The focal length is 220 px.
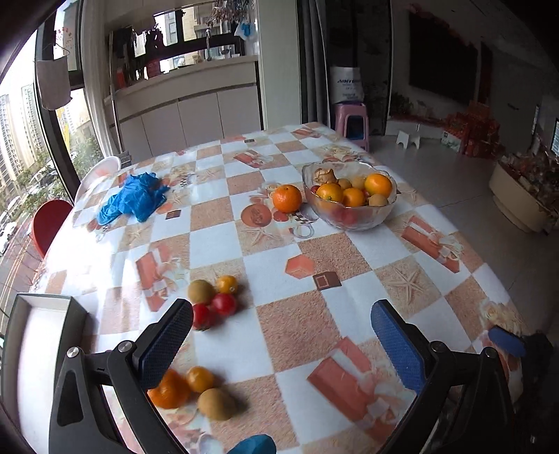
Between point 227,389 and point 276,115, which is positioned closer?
point 227,389

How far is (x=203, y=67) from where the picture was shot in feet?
3.350

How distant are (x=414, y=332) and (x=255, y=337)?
136 mm

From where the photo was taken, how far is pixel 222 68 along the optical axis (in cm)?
107.1

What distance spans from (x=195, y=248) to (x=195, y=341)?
0.118 meters

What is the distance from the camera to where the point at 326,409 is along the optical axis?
0.123 metres

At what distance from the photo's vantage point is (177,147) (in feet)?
4.497

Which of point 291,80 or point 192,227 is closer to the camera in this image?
point 192,227

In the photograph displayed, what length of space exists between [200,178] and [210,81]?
123.6cm

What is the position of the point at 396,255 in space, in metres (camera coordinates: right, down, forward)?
(0.134, 0.019, 0.227)

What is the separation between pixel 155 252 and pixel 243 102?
4.727 feet

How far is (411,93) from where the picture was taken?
1.808 m

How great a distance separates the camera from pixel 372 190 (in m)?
0.253

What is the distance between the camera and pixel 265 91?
3.908 feet

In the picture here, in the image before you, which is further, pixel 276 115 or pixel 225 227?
pixel 276 115

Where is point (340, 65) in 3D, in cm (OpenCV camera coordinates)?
(50.4, -148.4, 134.7)

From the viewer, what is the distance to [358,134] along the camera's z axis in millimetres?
1571

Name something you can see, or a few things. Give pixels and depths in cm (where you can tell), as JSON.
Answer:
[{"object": "kiwi", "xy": [216, 403], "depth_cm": 11.3}, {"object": "blue crumpled cloth", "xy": [134, 197], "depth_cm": 31.0}, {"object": "open white box", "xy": [38, 335]}]
